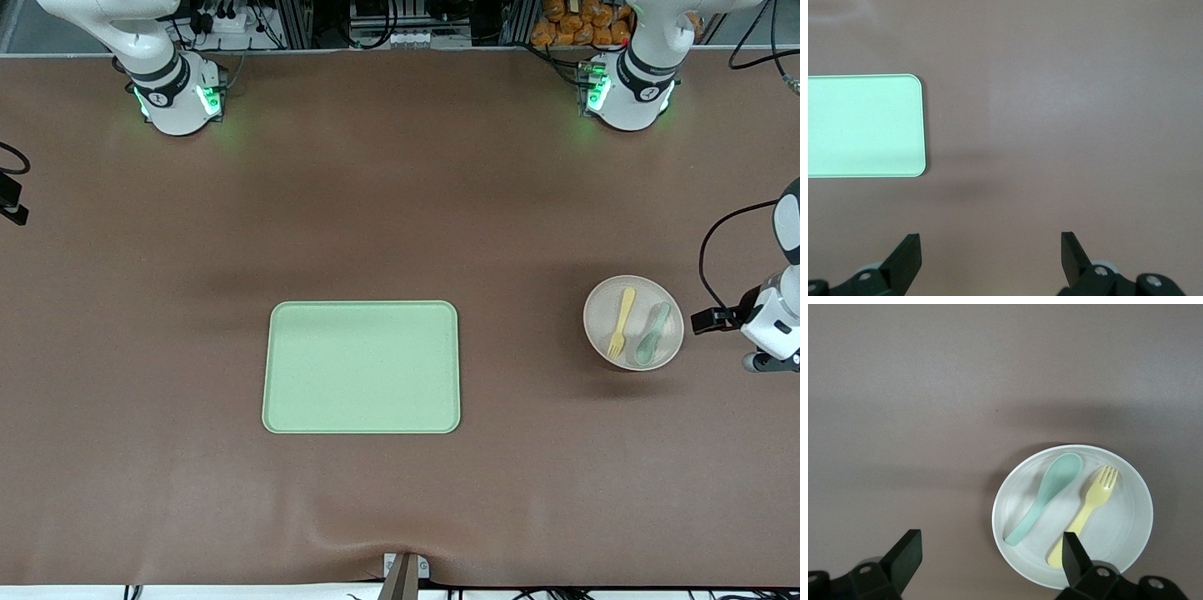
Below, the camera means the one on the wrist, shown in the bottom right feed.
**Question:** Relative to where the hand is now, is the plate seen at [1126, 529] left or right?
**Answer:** right

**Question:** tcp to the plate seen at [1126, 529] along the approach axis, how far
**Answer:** 153 millimetres

